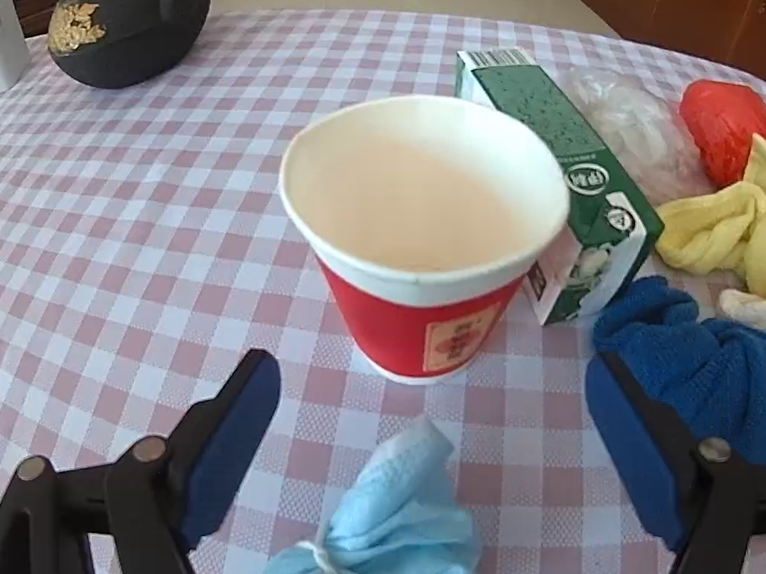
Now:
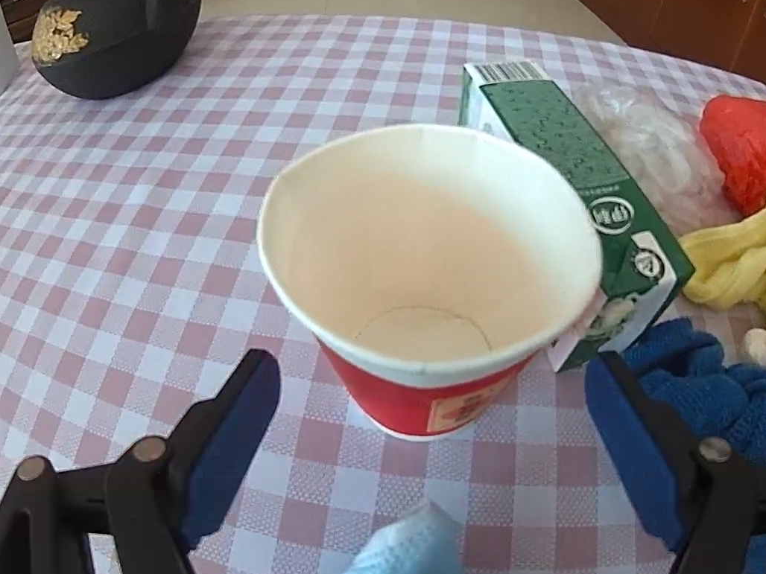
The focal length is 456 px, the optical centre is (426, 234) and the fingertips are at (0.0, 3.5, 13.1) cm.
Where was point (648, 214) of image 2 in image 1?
[622, 178]
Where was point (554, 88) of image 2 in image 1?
[539, 71]
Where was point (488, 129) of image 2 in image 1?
[477, 103]
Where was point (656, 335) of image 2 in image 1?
[634, 291]
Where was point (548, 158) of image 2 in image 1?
[530, 127]
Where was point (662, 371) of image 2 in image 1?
[639, 323]
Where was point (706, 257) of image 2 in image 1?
[682, 225]
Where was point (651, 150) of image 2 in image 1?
[630, 127]
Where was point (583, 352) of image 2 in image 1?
[565, 304]
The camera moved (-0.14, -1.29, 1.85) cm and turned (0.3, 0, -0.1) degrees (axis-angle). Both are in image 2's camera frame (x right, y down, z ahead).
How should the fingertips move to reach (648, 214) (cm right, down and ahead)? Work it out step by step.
Same point in image 1: (622, 178)
Lens distortion: large, but it mostly cancels out here
Corrected for the turn = (622, 178) rotated by (-0.3, 0, 0.1) degrees = (622, 181)
Parallax in y = 181 − 214 = -33 px
Pixels from centre = 181 − 234 = -53 px
Depth = (focal length × move down − pixels from centre × move ahead) / parallax = (456 × (-1.29) − (-53) × 1.85) / (-33) = (-588.24 − (-98.05)) / (-33) = -490.19 / (-33) = 14.9 cm
Right of the camera ≈ 8.0 cm
Down from the camera ≈ -0.7 cm
Offset = (right, down, depth) − fingertips = (8.0, -0.7, 14.9) − (0.0, 3.5, 13.1) = (8.0, -4.2, 1.8) cm
Between the fingers? no
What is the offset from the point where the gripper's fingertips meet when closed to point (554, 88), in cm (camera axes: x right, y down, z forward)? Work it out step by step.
Same point in image 1: (539, 71)
Lens distortion: small
Corrected for the turn = (539, 71) rotated by (-0.3, 0, 0.1) degrees = (539, 74)
Parallax in x = 539 − 554 = -15 px
Pixels from centre = 539 − 426 = 113 px
Depth = (focal length × move right − pixels from centre × move ahead) / parallax = (456 × (-0.14) − 113 × 1.85) / (-15) = (-63.84 − 209.05) / (-15) = -272.89 / (-15) = 18.2 cm
Right of the camera ≈ 5.4 cm
Down from the camera ≈ -6.3 cm
Offset = (right, down, depth) − fingertips = (5.4, -6.3, 18.2) − (0.0, 3.5, 13.1) = (5.4, -9.8, 5.1) cm
Between the fingers? no
